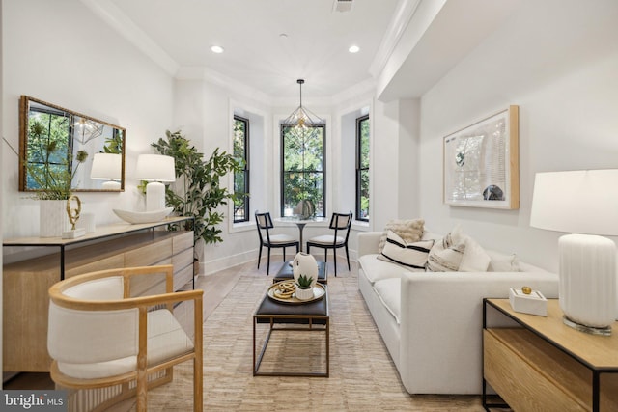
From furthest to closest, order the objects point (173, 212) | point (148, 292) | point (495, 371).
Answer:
point (173, 212), point (148, 292), point (495, 371)

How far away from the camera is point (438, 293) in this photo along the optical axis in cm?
169

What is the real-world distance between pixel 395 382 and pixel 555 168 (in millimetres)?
1657

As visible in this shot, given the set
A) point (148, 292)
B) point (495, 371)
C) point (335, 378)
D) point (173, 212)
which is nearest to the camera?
point (495, 371)

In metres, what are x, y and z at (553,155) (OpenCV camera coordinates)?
(1.51, -0.31, 1.83)

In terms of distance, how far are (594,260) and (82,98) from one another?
144 inches

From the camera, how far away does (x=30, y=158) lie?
207 cm

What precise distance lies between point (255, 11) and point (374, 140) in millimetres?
2503

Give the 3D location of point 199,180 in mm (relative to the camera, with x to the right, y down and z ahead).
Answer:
(-1492, -342, 4035)

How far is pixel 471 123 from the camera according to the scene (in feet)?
8.75

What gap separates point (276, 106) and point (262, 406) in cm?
497

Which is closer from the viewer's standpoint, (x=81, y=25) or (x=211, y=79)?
(x=81, y=25)

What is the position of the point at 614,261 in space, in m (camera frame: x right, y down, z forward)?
(1.26, 0.23, 1.22)

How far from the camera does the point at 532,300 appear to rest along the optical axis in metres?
1.43

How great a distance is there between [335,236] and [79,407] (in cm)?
337

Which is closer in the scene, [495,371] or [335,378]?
[495,371]

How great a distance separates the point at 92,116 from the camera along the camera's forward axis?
273 cm

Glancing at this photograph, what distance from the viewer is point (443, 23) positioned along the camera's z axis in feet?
7.51

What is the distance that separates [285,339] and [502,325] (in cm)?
155

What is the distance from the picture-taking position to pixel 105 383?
1250mm

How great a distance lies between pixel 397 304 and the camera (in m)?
2.04

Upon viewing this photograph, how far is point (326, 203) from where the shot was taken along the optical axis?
5.66m

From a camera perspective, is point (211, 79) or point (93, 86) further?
point (211, 79)
